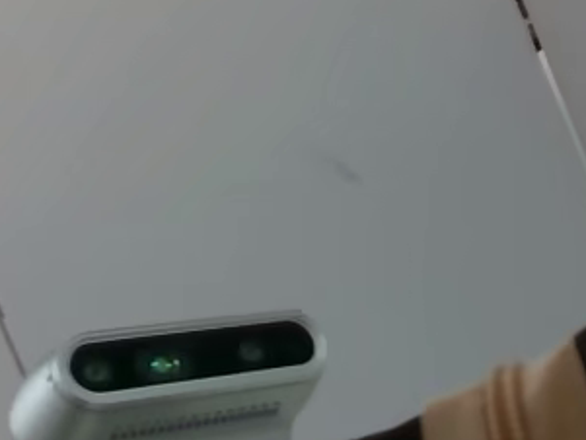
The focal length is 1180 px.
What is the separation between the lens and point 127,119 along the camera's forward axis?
0.761 meters

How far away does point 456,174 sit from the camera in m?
0.789

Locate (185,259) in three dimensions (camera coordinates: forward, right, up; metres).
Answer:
(0.756, -0.068, -0.026)

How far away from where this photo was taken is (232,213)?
0.764 m

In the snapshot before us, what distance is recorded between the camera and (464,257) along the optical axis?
783 millimetres

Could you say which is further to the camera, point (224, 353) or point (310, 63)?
point (310, 63)

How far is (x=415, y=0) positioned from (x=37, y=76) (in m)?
0.249

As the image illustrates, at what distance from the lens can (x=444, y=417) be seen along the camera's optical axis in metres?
0.191

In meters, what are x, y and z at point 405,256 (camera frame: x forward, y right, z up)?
(0.777, 0.075, -0.024)

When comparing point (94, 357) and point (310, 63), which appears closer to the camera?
point (94, 357)

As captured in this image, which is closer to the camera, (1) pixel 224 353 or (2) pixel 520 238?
(1) pixel 224 353

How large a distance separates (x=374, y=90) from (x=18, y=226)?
0.800 ft

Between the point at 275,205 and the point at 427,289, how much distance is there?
0.115 metres

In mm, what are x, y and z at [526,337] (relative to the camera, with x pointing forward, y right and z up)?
(782, 157, -79)

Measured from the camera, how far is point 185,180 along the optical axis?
76.2cm

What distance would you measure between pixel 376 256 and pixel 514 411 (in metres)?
0.592

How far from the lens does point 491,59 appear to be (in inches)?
31.50

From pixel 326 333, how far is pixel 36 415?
0.453 meters

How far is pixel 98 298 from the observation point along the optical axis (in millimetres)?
745

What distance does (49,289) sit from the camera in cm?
74.2

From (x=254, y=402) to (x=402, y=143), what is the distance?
1.533 feet
